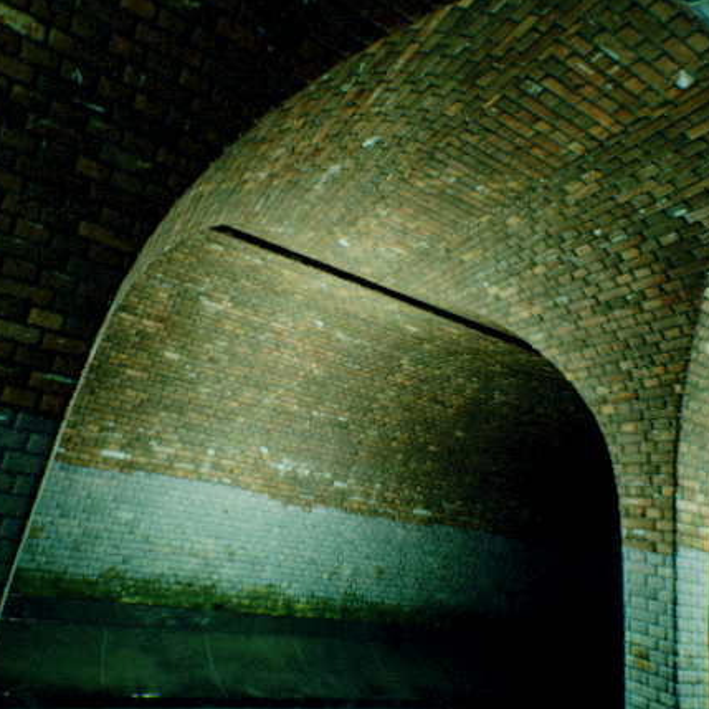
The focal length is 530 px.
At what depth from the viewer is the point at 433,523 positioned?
359 inches

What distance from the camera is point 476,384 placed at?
28.5 ft

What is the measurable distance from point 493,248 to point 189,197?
3.07 metres

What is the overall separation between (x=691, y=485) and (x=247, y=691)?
5.10 meters

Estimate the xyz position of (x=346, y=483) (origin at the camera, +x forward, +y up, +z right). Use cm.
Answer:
(846, -207, -14)

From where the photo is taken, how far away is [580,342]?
16.6 feet

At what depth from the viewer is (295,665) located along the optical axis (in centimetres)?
689

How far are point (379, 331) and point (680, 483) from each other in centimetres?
415

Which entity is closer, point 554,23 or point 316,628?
point 554,23

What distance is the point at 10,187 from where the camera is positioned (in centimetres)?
238

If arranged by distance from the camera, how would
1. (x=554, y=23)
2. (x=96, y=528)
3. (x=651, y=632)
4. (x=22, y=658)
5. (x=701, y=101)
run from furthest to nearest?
(x=96, y=528) > (x=22, y=658) > (x=651, y=632) > (x=701, y=101) > (x=554, y=23)

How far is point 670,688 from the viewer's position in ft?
13.3

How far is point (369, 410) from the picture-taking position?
8.51 meters

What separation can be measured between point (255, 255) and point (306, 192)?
1646mm

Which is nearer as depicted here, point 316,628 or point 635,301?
point 635,301

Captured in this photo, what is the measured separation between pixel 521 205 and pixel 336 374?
13.9ft

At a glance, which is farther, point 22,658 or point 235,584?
point 235,584

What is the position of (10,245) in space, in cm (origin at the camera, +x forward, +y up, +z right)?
(238, 49, -156)

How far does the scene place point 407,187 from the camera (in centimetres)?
447

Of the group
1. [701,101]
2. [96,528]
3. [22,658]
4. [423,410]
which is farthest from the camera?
[423,410]

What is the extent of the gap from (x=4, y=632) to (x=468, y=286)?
636cm

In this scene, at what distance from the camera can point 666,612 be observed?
421 cm

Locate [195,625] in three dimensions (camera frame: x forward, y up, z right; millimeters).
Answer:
(6936, -3612, -2123)
